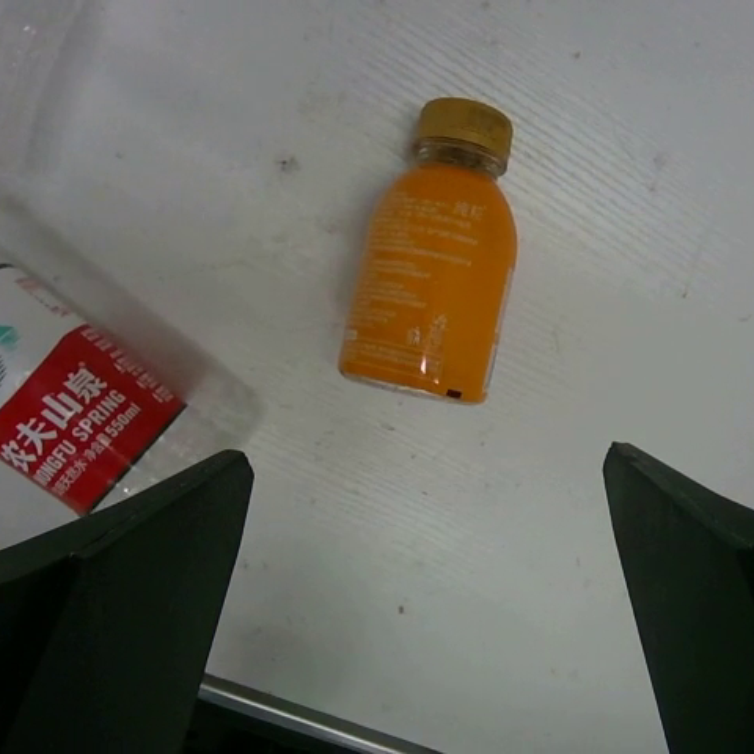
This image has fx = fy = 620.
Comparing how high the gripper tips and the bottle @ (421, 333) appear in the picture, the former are lower.
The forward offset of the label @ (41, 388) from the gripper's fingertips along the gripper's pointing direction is 65 mm.
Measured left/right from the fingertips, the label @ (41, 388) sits 146 mm to the left.
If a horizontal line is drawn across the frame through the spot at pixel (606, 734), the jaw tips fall above it.
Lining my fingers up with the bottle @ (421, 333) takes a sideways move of 4 mm to the left.
